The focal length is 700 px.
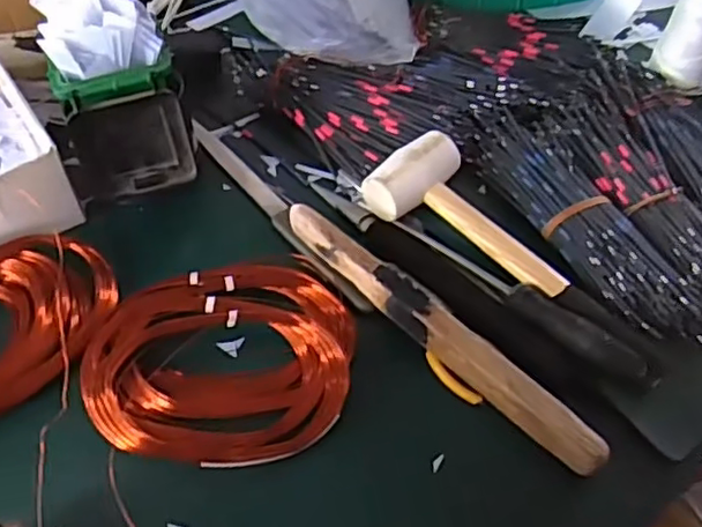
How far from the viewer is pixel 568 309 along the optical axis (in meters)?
0.507

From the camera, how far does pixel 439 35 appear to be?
699 mm

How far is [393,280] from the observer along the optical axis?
499 mm

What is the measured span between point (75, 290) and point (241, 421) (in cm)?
16.7

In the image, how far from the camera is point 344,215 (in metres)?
0.579

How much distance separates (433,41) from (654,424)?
1.364ft

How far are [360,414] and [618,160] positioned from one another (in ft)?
0.991

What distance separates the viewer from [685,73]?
66.7 cm

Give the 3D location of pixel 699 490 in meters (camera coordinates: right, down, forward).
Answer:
(0.537, 0.350, 1.084)

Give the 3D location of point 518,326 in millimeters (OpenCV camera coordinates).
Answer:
(121, 45, 504)

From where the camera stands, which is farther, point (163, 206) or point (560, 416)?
point (163, 206)

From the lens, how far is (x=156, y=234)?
58.9cm

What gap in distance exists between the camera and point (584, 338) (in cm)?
47.3

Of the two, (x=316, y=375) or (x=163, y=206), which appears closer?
(x=316, y=375)

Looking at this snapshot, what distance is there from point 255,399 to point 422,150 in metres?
0.232

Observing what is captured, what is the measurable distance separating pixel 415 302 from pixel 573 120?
0.246 meters

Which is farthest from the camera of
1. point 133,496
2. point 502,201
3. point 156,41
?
point 502,201

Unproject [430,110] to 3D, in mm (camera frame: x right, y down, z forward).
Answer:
(71, -136, 626)

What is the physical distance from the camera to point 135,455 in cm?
45.7

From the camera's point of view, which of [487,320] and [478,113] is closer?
[487,320]

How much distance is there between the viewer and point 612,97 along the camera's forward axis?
25.05 inches

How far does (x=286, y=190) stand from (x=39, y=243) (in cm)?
20.3

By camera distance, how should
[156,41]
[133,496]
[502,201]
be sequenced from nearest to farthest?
1. [133,496]
2. [156,41]
3. [502,201]
